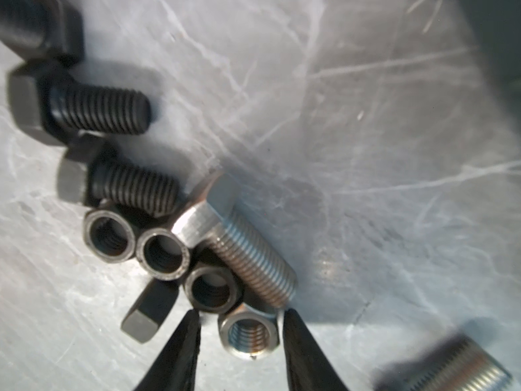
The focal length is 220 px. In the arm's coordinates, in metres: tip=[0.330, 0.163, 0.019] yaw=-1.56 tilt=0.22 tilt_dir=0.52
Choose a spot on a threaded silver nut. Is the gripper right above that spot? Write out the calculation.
Threaded silver nut: at (247, 327)
Spot straight below the gripper: (239, 321)
Gap right in the image ≈ 0.003 m
Gap up in the image ≈ 0.000 m
Image right, in the arm's axes = (cos(yaw), sin(yaw)) = (cos(-1.56), sin(-1.56)) = (0.011, -1.000)
Image up, in the arm's axes = (-sin(yaw), cos(yaw)) = (1.000, 0.011)
Move = gap right × image right + gap up × image up = 0.003 × (0.011, -1.000) + 0.000 × (1.000, 0.011) = (0.000, -0.003) m
Target = tip + move = (0.330, 0.163) + (0.000, -0.003) = (0.330, 0.160) m
Distance to move = √(0.000² + (-0.003)²) = 0.003 m
Lined up (within 0.02 m)? 0.003 < 0.02, so yes
